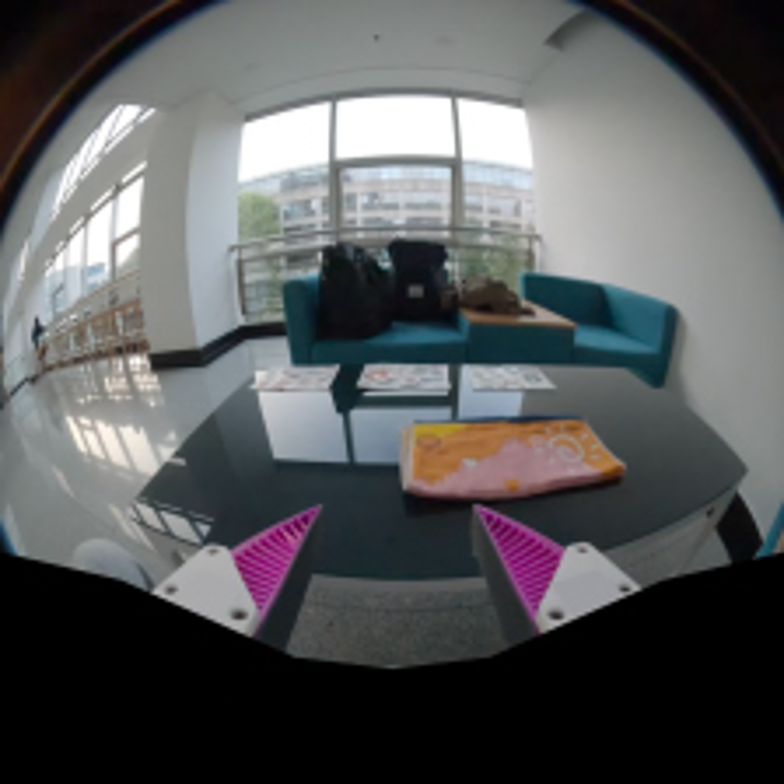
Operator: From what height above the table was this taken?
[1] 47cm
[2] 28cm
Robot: 2
